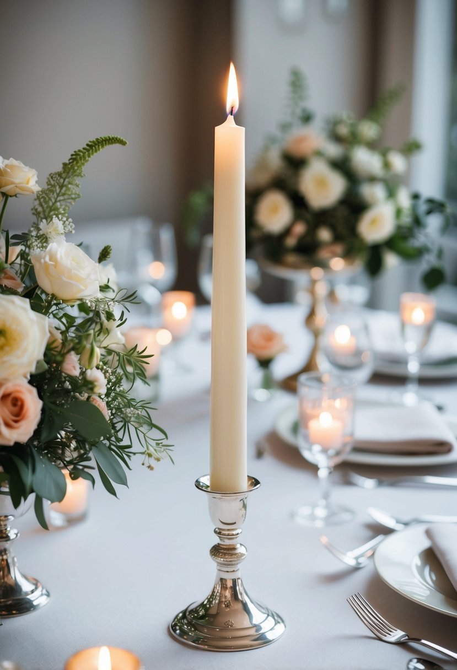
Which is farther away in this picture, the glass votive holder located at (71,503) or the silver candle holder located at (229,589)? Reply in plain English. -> Probably the glass votive holder.
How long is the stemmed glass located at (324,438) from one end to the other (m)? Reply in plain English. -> Maybe 0.146 metres.
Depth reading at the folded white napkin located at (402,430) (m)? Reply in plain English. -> I'd say 1.194 metres.
